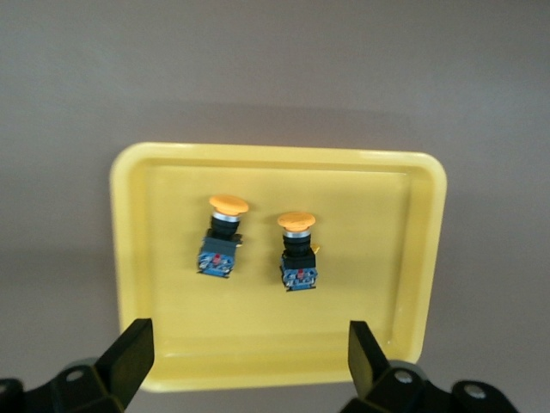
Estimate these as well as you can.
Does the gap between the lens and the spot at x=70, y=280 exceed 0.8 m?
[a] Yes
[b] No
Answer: b
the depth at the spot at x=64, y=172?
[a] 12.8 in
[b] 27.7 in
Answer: a
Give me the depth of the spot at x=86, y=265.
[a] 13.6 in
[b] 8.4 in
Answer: a
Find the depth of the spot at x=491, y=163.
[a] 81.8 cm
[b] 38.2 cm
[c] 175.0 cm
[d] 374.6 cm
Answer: b
